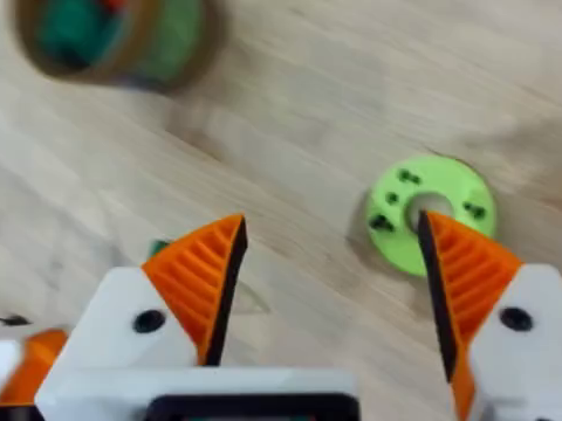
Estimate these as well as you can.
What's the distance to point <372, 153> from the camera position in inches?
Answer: about 13.1 inches
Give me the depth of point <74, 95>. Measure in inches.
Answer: about 18.8 inches
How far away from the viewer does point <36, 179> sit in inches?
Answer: about 20.3 inches
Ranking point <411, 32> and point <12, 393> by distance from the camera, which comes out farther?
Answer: point <411, 32>
